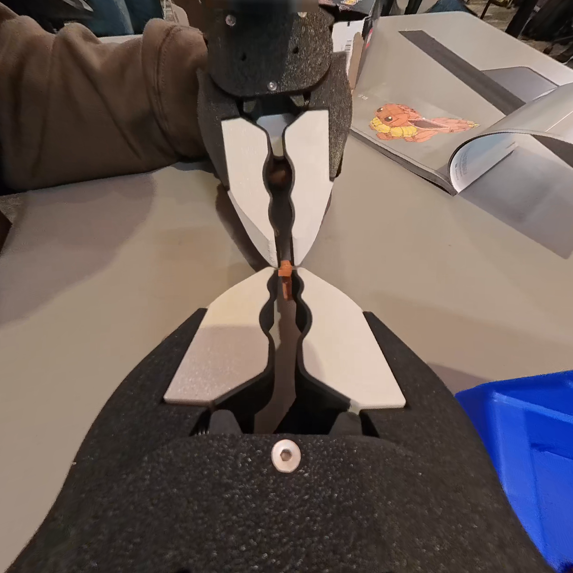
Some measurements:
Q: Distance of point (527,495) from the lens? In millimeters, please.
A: 89
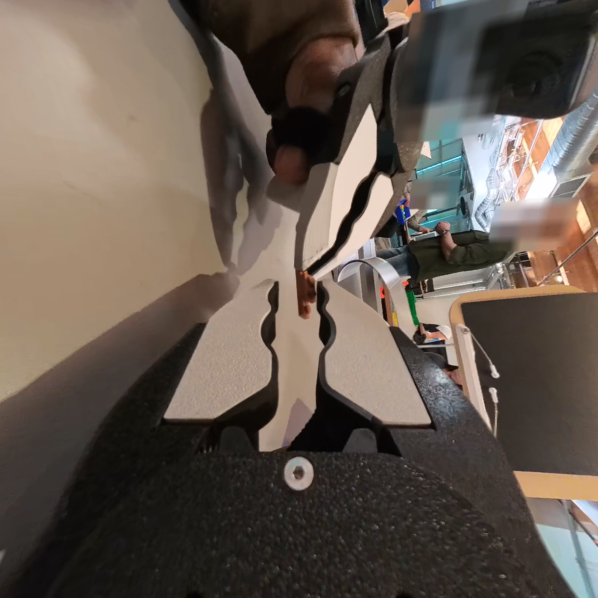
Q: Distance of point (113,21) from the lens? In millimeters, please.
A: 123
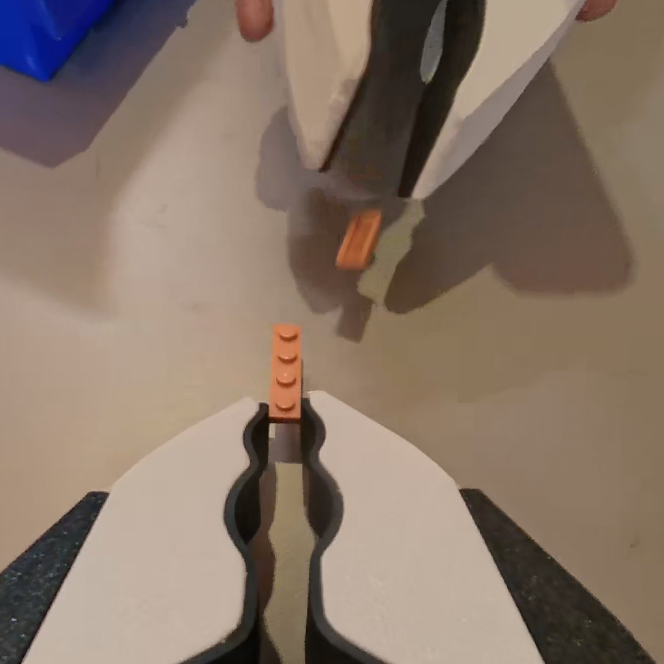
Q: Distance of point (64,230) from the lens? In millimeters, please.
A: 180
